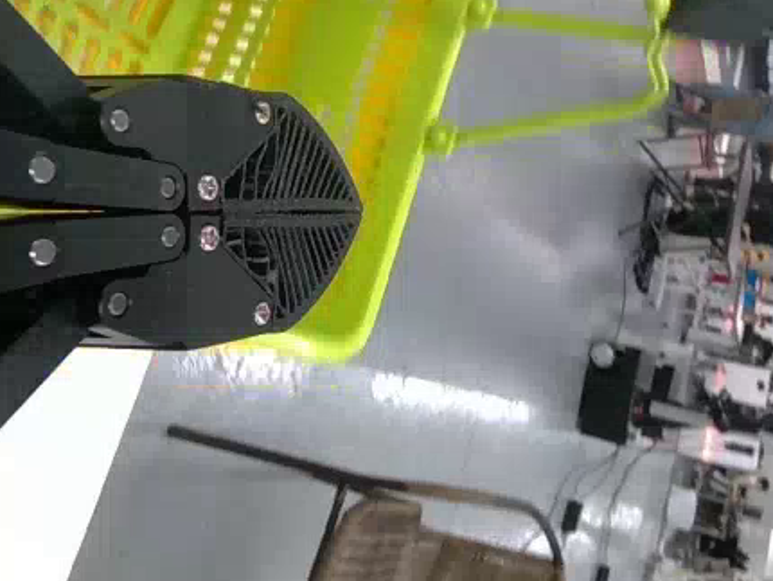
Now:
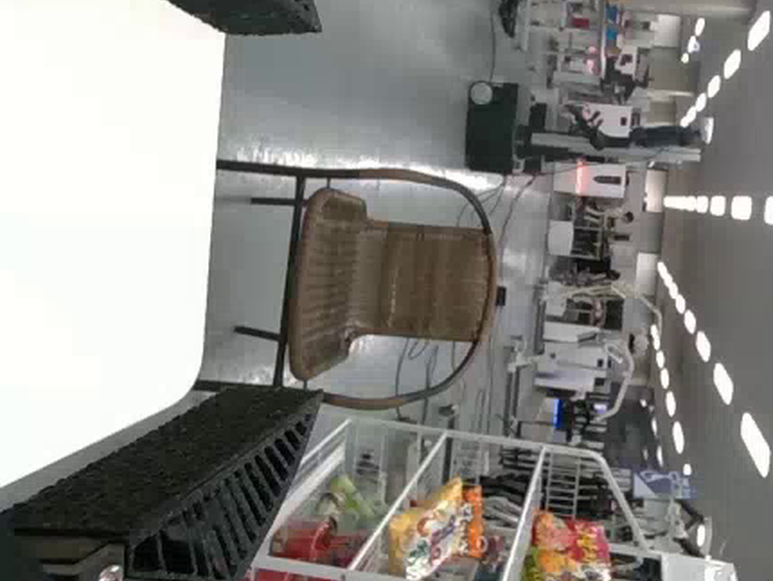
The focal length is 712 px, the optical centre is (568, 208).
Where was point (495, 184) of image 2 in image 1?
[605, 454]
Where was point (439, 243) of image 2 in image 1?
[499, 571]
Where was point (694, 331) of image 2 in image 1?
out of view
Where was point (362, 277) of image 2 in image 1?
out of view
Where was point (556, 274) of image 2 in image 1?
[673, 549]
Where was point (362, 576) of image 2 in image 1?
out of view
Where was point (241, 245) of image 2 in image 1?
[291, 526]
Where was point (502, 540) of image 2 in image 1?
out of view
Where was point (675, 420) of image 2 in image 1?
out of view
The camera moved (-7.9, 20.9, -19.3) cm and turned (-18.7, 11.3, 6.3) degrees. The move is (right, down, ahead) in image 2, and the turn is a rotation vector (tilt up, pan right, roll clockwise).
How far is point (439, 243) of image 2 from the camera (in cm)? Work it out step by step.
Match in image 1: (499, 571)
Lens distortion: small
Without the rotation = (499, 571) rotated by (18.7, -11.3, -6.3) degrees = (393, 331)
Shift in y = 331 - 243 = 88 px
Pixels from centre = 331 - 208 = 123 px
Depth = (focal length · move down - pixels from centre · move ahead) / shift = (712 · 20.9 - 123 · (-19.3)) / 88 = (14880.8 - (-2373.9)) / 88 = 17254.7 / 88 = 196.1 cm
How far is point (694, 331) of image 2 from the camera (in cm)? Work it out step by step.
Match in image 1: out of view, so can't triangulate
Depth ≈ 920.3 cm
